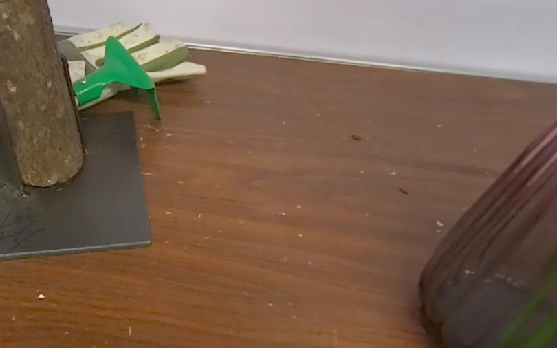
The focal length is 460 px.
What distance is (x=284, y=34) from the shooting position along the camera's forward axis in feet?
1.777

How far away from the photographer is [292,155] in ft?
1.278

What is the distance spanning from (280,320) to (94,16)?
1.341ft

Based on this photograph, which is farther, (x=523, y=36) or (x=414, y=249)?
(x=523, y=36)

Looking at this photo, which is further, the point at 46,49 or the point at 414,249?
the point at 414,249

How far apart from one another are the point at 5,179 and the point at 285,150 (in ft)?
0.722

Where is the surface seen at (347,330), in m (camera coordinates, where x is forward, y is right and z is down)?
(0.280, 0.035, 0.082)

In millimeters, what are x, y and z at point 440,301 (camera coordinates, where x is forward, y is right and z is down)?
(270, 79, 62)

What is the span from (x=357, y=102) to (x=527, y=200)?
0.824 feet

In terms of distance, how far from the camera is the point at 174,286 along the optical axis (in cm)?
27.3

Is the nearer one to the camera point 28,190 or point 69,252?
point 69,252

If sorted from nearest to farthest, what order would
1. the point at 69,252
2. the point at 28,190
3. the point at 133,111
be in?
the point at 69,252, the point at 28,190, the point at 133,111

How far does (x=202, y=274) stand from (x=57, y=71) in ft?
0.493

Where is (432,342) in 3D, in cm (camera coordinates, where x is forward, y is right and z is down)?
(28.7, 8.0, 8.7)

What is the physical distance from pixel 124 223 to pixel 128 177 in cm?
4.5

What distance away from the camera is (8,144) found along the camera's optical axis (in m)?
0.277

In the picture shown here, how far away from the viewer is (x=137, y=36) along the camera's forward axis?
1.525ft

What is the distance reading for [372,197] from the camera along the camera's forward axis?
370 millimetres

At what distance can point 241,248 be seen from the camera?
0.306 meters

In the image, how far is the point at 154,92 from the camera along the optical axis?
14.99 inches

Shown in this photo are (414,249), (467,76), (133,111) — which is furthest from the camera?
(467,76)

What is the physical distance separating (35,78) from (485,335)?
0.878 ft

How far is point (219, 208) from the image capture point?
32.9 centimetres
